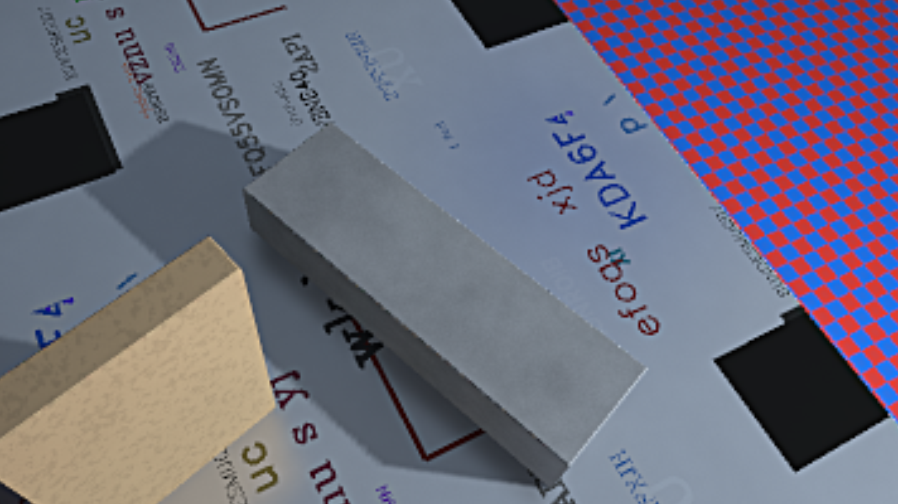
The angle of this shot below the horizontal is 59 deg.
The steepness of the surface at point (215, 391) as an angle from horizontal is 90 deg.
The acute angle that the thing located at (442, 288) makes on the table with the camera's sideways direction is 41 deg.
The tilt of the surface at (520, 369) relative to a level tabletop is 0 deg.
